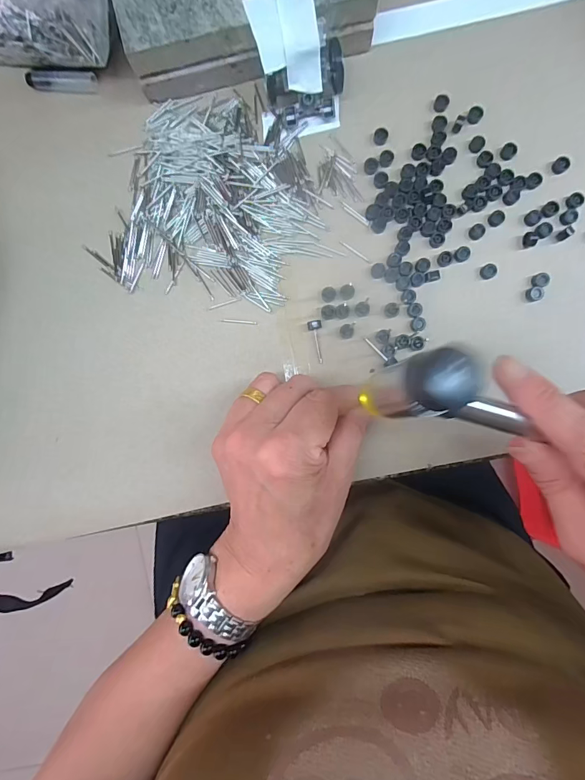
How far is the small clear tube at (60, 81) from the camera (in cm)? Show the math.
Opposite edges: (25, 80), (97, 82)
Physical size ≈ 4.8 cm
Size in pixels = √((97 - 25)² + (82 - 80)²) = 72 px
Focal length ≈ 400 px
Depth = focal length · physical size / size in pixels = 400 · 4.8 / 72 = 26.7 cm
